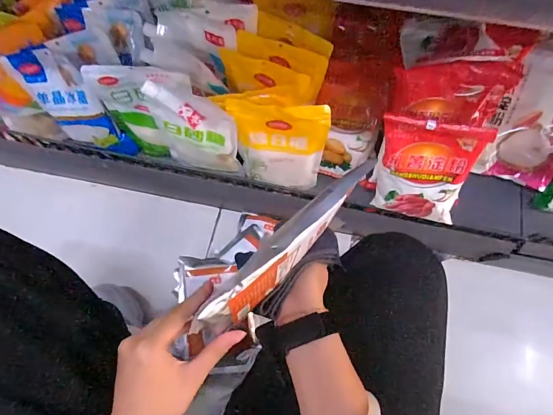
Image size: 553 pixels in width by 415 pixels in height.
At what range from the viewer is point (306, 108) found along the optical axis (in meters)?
0.49

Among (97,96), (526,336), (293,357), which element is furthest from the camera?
(526,336)

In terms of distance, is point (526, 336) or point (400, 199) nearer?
point (400, 199)

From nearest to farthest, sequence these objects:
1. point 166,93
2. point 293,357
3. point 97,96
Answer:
point 293,357
point 166,93
point 97,96

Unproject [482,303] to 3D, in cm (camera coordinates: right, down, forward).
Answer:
(47.8, 22.3, 84.3)

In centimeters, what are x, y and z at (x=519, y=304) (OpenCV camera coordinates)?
(52.8, 21.1, 78.9)

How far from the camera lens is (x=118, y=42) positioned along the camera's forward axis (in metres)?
0.61

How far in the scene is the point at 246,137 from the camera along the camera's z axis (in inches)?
21.30

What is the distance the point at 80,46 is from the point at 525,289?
976 mm

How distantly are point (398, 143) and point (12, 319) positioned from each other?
51.8cm

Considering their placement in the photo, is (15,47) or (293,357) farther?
(15,47)

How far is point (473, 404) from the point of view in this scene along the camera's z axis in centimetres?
80.6

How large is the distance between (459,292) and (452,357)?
0.504 ft

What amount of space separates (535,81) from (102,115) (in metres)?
0.72

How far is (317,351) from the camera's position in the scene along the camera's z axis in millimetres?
342

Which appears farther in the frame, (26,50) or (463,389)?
(463,389)

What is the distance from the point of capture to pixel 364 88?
1.961 feet

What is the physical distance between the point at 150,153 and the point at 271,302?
46.7 cm

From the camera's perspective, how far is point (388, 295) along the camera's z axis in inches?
17.10

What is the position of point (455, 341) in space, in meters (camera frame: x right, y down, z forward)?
(0.427, 0.318, 0.865)

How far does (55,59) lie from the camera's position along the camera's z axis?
1.852 feet

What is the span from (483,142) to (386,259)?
21.0 centimetres

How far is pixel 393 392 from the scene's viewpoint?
402 millimetres
